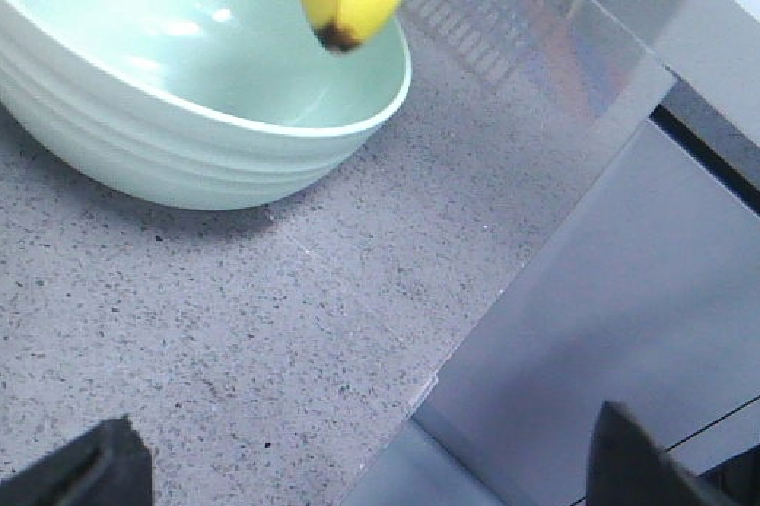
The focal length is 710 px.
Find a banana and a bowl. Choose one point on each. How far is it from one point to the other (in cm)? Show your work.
Banana: pixel (333, 25), depth: about 23.4 cm
Bowl: pixel (105, 72), depth: about 22.8 cm
Difference across the image: about 7.4 cm
Depth difference = 23.4 - 22.8 = 0.6 cm
Total distance = sqrt(difference across the image^2 + depth difference^2) = sqrt(7.4^2 + 0.6^2) = 7.4 cm
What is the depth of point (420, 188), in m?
0.457
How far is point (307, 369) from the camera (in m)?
0.327
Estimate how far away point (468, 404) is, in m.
1.236
